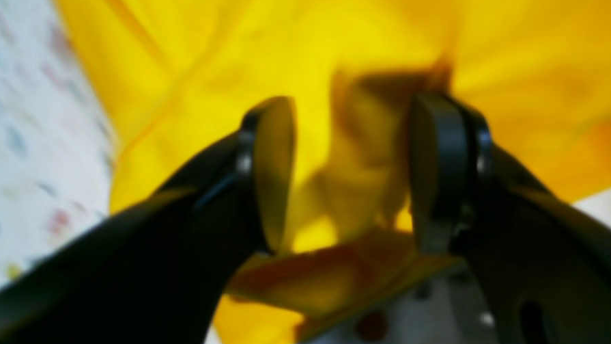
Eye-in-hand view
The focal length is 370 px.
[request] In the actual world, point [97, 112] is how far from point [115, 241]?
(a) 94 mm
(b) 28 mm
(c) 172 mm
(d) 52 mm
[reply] (c) 172 mm
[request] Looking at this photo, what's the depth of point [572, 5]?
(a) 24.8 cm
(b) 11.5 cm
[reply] (b) 11.5 cm
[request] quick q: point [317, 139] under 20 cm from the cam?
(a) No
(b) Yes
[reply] (b) Yes
